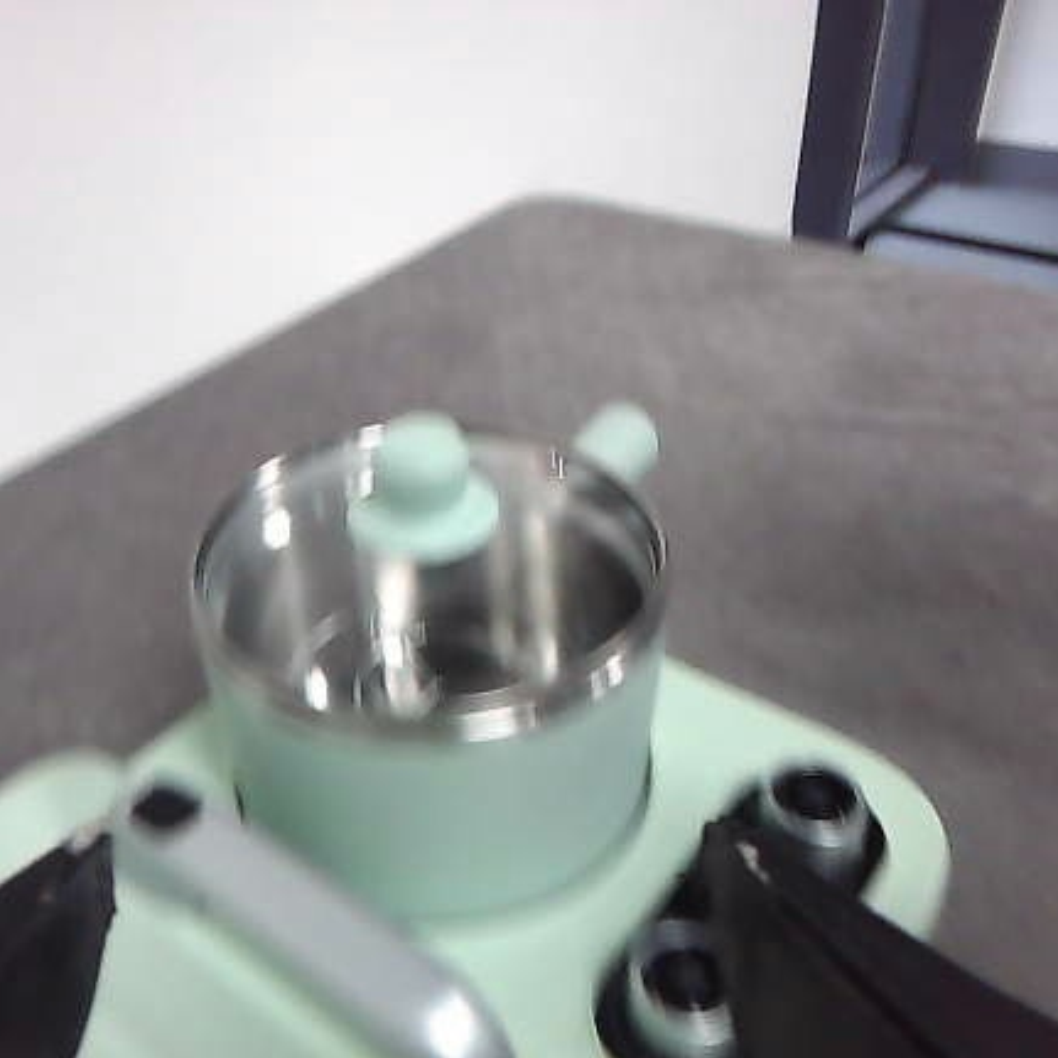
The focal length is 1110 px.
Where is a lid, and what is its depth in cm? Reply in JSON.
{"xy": [479, 553], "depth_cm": 36.0}
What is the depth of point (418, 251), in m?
0.951
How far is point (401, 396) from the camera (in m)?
0.757
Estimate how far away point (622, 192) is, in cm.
116.9
